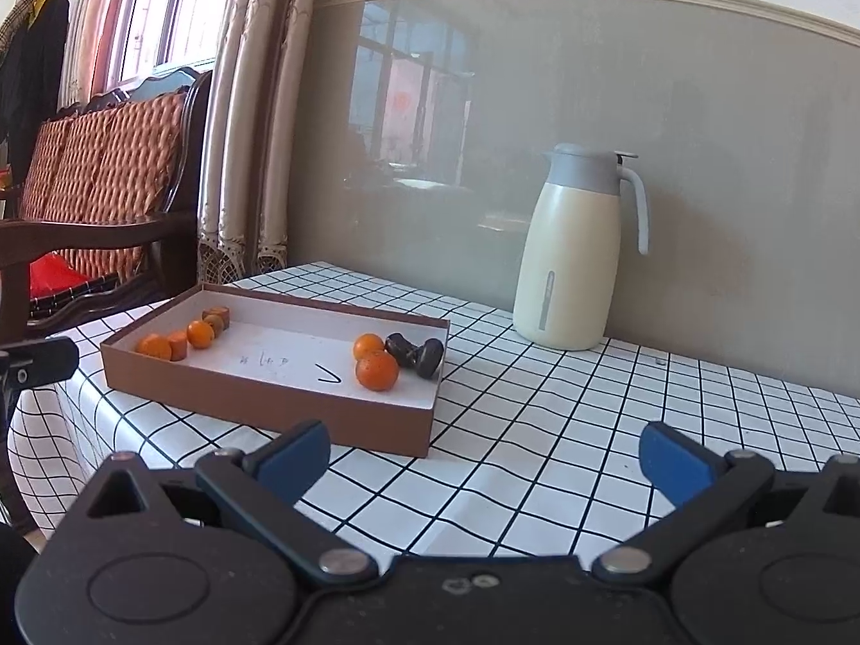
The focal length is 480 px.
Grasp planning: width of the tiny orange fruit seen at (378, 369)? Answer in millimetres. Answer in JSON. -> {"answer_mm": 43}
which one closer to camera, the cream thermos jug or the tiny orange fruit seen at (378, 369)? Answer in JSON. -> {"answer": "tiny orange fruit"}
